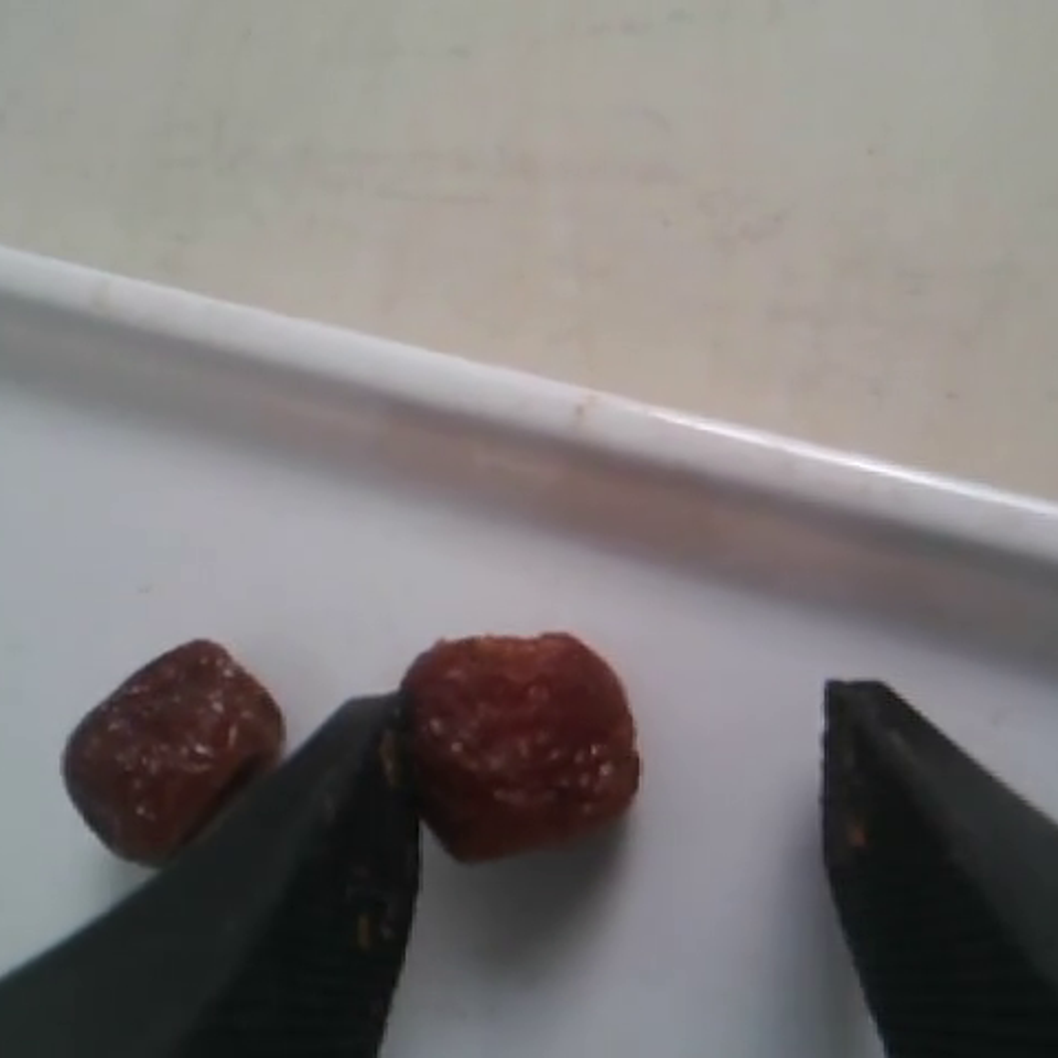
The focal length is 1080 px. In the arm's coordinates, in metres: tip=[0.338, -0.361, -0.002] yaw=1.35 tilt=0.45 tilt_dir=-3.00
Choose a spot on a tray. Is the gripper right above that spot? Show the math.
Tray: pixel (142, 468)
Where the gripper would land: (615, 766)
Error right in the image ≈ -0.070 m
Error up in the image ≈ 0.035 m
Image right, in the arm's axes = (cos(yaw), sin(yaw)) = (cos(1.35), sin(1.35)) = (0.219, 0.976)
Image up, in the arm's axes = (-sin(yaw), cos(yaw)) = (-0.976, 0.219)
Move = error right × image right + error up × image up = -0.070 × (0.219, 0.976) + 0.035 × (-0.976, 0.219) = (-0.049, -0.061) m
New position = tip + move = (0.338, -0.361) + (-0.049, -0.061) = (0.289, -0.422) m
Length of the move = √((-0.049)² + (-0.061)²) = 0.078 m
Lined up (within 0.02 m)? 0.078 ≥ 0.02, so no
